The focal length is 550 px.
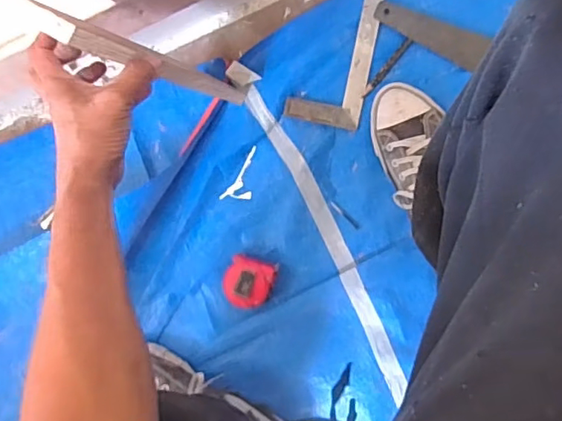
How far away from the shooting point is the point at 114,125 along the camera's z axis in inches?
19.48

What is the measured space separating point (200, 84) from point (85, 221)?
9.47 inches

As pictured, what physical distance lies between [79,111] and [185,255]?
1.063 feet

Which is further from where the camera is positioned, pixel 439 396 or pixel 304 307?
pixel 304 307

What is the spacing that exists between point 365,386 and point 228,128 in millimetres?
381

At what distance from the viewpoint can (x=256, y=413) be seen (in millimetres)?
721

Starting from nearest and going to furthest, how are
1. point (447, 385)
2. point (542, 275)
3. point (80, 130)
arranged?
1. point (542, 275)
2. point (447, 385)
3. point (80, 130)

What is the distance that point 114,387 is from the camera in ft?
1.344

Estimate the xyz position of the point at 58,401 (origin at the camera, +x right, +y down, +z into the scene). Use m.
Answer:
(-0.143, 0.123, 0.390)

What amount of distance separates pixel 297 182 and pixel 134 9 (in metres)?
0.289

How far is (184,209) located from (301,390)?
0.938ft

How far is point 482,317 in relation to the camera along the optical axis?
0.994ft

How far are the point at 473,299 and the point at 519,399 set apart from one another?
56 millimetres

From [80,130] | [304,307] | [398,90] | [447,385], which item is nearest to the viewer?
[447,385]

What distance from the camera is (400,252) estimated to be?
2.350 ft

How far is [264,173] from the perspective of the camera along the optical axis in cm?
75.6

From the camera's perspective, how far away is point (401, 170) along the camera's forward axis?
672 millimetres

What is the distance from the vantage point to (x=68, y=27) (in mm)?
450

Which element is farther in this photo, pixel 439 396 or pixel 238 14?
pixel 238 14

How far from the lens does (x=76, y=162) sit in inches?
18.94

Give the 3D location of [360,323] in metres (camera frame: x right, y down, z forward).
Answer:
(0.105, 0.146, 0.728)

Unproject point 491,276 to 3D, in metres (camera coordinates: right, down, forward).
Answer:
(0.114, 0.036, 0.295)

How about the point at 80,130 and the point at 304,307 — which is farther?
the point at 304,307
